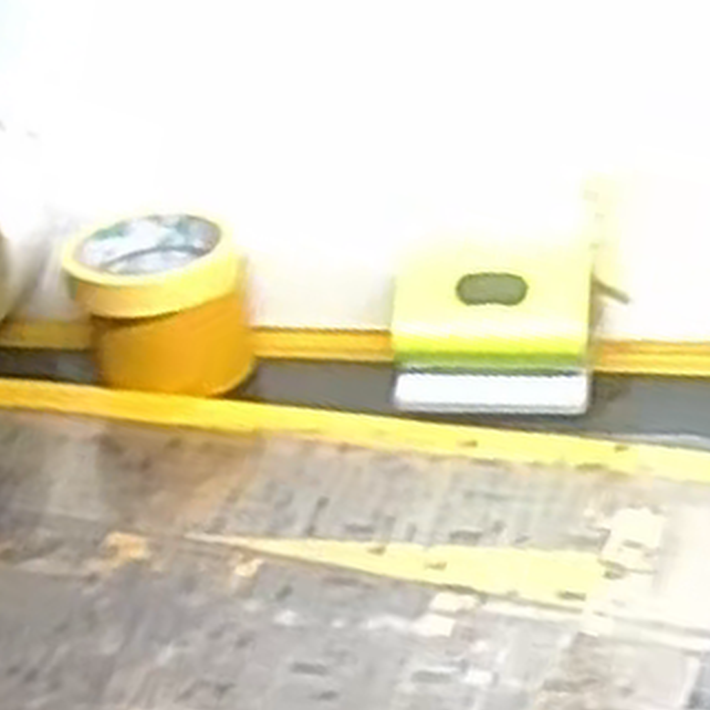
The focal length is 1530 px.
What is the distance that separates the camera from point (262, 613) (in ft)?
2.130

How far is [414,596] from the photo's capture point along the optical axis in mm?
650

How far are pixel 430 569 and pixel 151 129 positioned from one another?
35.8 centimetres

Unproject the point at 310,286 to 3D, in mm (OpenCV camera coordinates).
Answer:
(-27, -42, 932)

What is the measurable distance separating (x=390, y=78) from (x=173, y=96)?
0.130 meters

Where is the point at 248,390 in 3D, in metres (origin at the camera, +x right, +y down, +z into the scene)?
(-0.060, 0.020, 0.874)

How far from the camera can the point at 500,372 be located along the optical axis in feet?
2.609

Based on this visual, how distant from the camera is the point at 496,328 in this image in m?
0.790

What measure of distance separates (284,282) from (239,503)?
23.2 centimetres

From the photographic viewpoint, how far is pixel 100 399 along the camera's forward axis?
883mm

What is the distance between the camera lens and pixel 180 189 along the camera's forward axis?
91.5 cm

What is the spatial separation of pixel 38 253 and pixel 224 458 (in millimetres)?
202

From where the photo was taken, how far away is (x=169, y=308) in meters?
0.822

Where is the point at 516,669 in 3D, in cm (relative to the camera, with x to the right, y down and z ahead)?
(6.4, 12.3, 60.2)

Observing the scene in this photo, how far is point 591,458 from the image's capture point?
0.734 metres

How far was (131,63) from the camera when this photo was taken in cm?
89.3

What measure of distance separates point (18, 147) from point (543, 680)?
0.450 metres

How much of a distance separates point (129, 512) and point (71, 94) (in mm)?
275
